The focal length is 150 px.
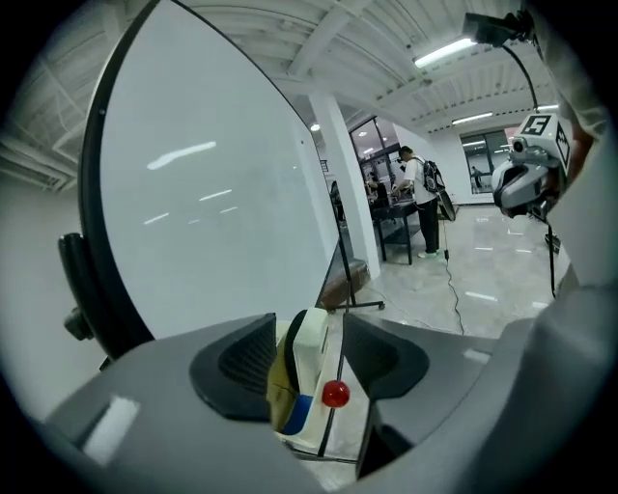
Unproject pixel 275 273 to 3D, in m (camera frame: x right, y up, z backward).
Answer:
(-0.063, -0.057, -0.271)

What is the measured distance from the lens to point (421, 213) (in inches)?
68.07

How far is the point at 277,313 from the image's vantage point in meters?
0.249

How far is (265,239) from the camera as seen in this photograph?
0.856ft

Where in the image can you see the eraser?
(307, 358)

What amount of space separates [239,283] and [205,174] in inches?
6.14

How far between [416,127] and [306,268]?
5372 millimetres

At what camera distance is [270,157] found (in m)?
0.336

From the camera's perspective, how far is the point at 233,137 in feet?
0.698

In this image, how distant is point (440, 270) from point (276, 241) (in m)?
2.161

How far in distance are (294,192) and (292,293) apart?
1.012 feet

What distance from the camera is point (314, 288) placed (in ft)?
1.434

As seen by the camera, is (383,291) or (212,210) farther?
(383,291)

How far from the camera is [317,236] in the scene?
1.884 feet

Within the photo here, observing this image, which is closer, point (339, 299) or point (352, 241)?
point (339, 299)

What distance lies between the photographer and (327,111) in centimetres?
134.8

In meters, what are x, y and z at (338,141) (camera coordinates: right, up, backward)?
(0.340, 1.174, -1.440)

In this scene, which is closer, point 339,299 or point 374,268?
point 339,299
